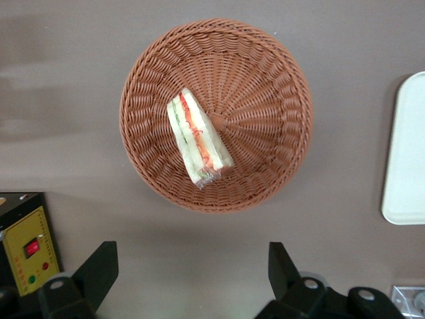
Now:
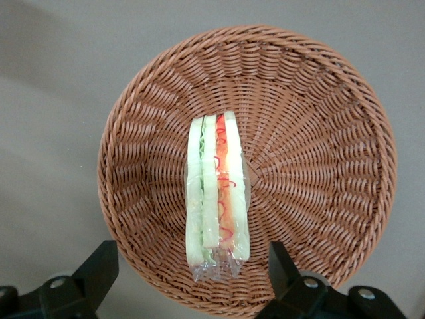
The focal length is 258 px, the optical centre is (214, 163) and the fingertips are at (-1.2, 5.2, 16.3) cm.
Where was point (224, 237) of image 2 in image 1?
[205, 161]
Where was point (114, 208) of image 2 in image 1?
[142, 166]
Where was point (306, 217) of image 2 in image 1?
[264, 144]
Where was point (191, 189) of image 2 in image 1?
[180, 145]
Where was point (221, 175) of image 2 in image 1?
[193, 130]
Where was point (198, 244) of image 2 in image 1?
[194, 171]
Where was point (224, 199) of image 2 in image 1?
[199, 142]
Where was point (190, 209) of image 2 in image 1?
[184, 155]
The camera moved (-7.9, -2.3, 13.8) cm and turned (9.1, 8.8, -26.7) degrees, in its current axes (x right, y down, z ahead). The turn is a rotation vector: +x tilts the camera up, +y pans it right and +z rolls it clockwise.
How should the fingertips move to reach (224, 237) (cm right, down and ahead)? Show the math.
Match in image 1: (205, 161)
Lens distortion: small
Without the rotation = (205, 161) rotated by (-9.1, -8.8, 26.7) degrees = (158, 188)
Disparity in x = 158 - 224 = -66 px
Pixels from centre = 158 - 214 = -56 px
Depth = (focal length · move right - pixels from centre · move ahead) / disparity = (258 · (-7.9) - (-56) · 13.8) / (-66) = (-2038.2 - (-772.8)) / (-66) = -1265.4 / (-66) = 19.2 cm
Right of the camera = (x - centre x) · depth / focal length = (224 - 214) · 19.2 / 258 = 0.7 cm
Down from the camera = (y - centre y) · depth / focal length = (237 - 163) · 19.2 / 258 = 5.5 cm
From the fingertips = (right, down, depth) - fingertips = (0.7, 5.5, 19.2) - (-1.2, 5.2, 16.3) = (1.9, 0.3, 2.9) cm
Between the fingers? no
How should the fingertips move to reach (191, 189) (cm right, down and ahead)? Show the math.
Match in image 1: (180, 145)
Lens distortion: small
Without the rotation = (180, 145) rotated by (-9.1, -8.8, 26.7) degrees = (143, 162)
Disparity in x = 143 - 191 = -48 px
Pixels from centre = 143 - 214 = -71 px
Depth = (focal length · move right - pixels from centre · move ahead) / disparity = (258 · (-7.9) - (-71) · 13.8) / (-48) = (-2038.2 - (-979.8)) / (-48) = -1058.4 / (-48) = 22.1 cm
Right of the camera = (x - centre x) · depth / focal length = (191 - 214) · 22.1 / 258 = -2.0 cm
Down from the camera = (y - centre y) · depth / focal length = (189 - 163) · 22.1 / 258 = 2.2 cm
From the fingertips = (right, down, depth) - fingertips = (-2.0, 2.2, 22.1) - (-1.2, 5.2, 16.3) = (-0.8, -3.0, 5.8) cm
Between the fingers? no
